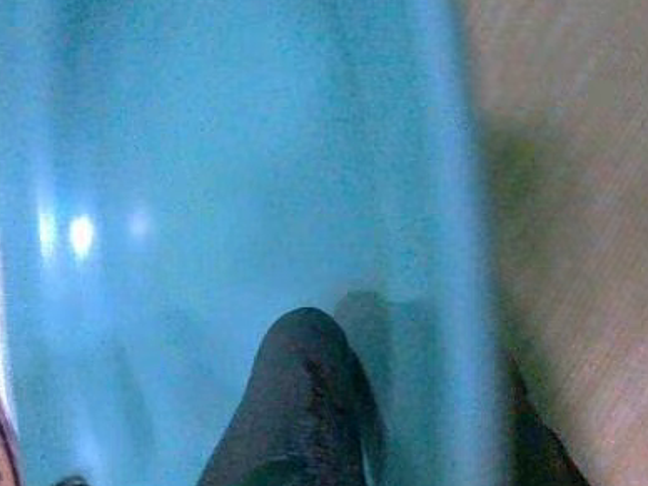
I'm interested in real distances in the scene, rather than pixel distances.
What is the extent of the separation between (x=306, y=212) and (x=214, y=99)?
1.41 inches

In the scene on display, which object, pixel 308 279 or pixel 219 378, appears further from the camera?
pixel 219 378

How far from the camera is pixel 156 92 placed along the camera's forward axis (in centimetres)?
15.7

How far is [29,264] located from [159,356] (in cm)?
6.4

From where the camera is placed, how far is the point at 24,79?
19.3 centimetres

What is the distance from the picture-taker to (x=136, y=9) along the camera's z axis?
0.15m

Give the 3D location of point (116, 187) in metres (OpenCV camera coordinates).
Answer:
(-0.058, -0.015, 0.190)

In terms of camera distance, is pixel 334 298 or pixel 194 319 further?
pixel 194 319

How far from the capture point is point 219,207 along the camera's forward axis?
0.448 ft

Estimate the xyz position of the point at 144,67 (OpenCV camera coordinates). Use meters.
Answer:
(-0.042, -0.040, 0.159)

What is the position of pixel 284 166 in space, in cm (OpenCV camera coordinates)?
(-0.7, -1.3, 11.4)

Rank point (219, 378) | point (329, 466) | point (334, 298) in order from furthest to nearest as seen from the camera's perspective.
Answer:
point (219, 378) > point (334, 298) > point (329, 466)

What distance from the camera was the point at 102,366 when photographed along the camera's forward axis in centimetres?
19.8

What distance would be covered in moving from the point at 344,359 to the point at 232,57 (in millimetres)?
65

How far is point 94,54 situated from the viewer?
178 mm

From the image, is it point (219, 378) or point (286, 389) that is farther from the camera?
point (219, 378)

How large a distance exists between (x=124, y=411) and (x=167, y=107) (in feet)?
0.29

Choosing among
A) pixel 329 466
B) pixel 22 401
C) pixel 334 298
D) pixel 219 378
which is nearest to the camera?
pixel 329 466

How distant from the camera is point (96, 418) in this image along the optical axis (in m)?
0.20

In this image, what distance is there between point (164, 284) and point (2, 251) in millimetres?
71

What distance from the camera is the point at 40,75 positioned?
191 millimetres

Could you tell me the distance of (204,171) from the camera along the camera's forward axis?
0.462ft

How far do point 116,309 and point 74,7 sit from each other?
0.268 ft
